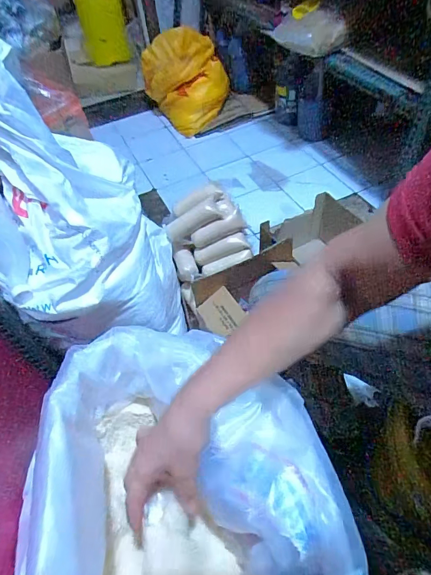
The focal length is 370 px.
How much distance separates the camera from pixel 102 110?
203.6cm

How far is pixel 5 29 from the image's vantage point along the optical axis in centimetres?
130.6

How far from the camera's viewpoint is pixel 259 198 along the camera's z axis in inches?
54.60

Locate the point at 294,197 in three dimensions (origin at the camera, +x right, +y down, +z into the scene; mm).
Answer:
(293, -335, 1385)

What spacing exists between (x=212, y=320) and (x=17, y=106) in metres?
0.505

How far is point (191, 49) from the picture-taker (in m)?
1.590

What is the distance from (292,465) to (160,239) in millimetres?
687

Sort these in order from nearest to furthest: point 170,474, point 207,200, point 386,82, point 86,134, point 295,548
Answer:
point 295,548 → point 170,474 → point 207,200 → point 386,82 → point 86,134

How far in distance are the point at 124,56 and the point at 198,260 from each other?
66.33 inches

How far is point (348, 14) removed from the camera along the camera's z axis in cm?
97.7

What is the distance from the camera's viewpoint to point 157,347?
0.472m

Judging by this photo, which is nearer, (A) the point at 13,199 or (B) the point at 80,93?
(A) the point at 13,199

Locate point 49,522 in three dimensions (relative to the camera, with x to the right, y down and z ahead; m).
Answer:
(-0.145, 0.204, 0.325)

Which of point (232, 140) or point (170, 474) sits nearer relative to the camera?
point (170, 474)

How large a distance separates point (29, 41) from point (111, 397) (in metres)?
1.413

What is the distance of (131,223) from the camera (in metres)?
0.689

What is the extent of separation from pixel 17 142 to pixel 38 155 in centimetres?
3.6

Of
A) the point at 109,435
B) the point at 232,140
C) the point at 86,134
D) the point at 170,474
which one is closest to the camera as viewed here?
the point at 170,474

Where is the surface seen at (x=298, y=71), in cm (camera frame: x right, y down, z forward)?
(30.7, -79.6, 137.7)

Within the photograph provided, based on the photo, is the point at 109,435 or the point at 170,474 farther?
the point at 109,435

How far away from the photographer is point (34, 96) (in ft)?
4.097

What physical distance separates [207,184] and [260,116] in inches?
20.35

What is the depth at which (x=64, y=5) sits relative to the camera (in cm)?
201.7
